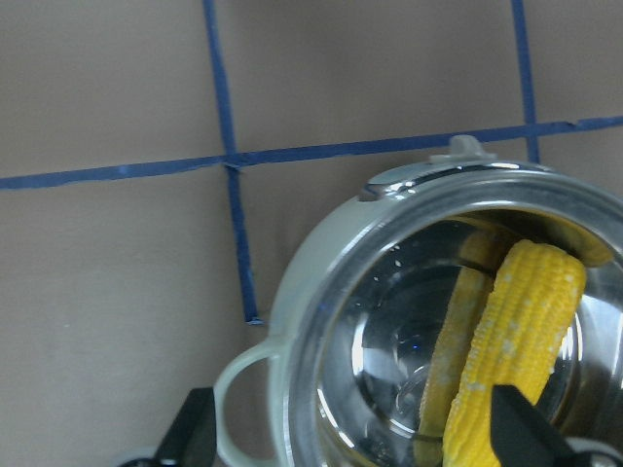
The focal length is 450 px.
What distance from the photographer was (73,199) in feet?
1.092

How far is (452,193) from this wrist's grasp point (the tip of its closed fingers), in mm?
117

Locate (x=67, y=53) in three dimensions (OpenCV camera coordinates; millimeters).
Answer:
(-179, -133, 327)

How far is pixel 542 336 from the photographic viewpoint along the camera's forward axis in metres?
0.275

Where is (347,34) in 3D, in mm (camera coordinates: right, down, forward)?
(25, -155, 348)

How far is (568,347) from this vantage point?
32.7 cm

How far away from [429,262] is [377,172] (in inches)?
3.22

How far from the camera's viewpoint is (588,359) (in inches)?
12.49

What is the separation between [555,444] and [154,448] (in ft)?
1.064

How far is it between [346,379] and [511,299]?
0.126m

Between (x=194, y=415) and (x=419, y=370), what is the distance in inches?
9.56

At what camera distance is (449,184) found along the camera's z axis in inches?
8.80

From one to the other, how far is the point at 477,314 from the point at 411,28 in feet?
0.735

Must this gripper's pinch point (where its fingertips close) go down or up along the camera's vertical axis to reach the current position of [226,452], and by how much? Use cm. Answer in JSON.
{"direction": "down", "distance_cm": 5.7}

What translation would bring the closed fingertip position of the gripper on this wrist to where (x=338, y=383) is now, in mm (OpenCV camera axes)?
(5, 48, 160)

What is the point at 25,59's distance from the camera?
1.063ft

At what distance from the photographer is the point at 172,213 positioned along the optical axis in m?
0.341

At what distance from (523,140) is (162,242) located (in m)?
0.298

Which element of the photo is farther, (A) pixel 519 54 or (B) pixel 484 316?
(A) pixel 519 54

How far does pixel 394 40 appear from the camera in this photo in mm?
352

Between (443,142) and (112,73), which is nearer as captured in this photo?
(112,73)

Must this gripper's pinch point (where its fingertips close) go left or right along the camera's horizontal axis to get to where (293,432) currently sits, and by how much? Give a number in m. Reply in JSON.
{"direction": "left", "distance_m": 0.022}

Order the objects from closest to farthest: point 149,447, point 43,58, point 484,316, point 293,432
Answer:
point 293,432 < point 484,316 < point 43,58 < point 149,447

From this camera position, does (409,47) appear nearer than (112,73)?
No

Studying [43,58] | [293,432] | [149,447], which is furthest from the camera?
[149,447]

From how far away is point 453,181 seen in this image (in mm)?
224

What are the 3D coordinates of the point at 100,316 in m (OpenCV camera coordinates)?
(-0.161, 0.062, 0.341)
